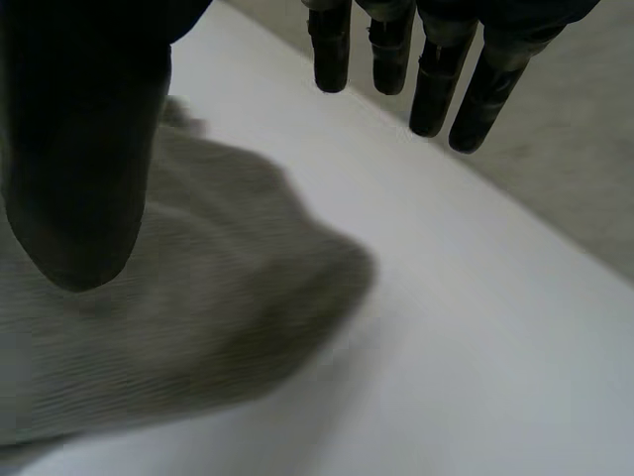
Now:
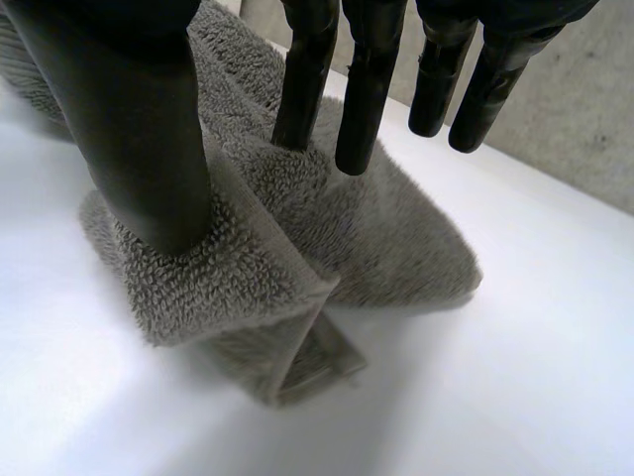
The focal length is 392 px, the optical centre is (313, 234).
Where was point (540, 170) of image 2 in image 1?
[470, 168]
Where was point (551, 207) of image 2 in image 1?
[466, 206]
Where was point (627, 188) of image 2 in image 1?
[534, 193]
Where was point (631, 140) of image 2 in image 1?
[541, 152]
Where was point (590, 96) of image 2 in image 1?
[514, 111]
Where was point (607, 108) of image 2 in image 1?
[526, 123]
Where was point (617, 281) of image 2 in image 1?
[497, 272]
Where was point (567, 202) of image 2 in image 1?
[482, 201]
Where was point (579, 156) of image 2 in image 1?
[501, 160]
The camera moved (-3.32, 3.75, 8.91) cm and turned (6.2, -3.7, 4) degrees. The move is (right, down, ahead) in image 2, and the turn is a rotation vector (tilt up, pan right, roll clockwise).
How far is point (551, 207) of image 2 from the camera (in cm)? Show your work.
In image 1: (466, 206)
Lens distortion: small
With the camera's turn undone = (466, 206) rotated by (-6.2, 3.7, -4) degrees = (494, 237)
Disparity in x = 494 - 551 = -57 px
Pixels from centre = 494 - 313 = 181 px
Depth = (focal length × move right - pixels from centre × move ahead) / disparity = (392 × (-3.32) - 181 × 8.91) / (-57) = (-1301.44 - 1612.71) / (-57) = -2914.15 / (-57) = 51.1 cm
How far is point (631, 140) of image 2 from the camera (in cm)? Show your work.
In image 1: (541, 152)
Lens distortion: small
With the camera's turn undone = (541, 152) rotated by (-6.2, 3.7, -4) degrees = (566, 176)
Disparity in x = 566 - 631 = -65 px
Pixels from centre = 566 - 313 = 253 px
Depth = (focal length × move right - pixels from centre × move ahead) / disparity = (392 × (-3.32) - 253 × 8.91) / (-65) = (-1301.44 - 2254.23) / (-65) = -3555.67 / (-65) = 54.7 cm
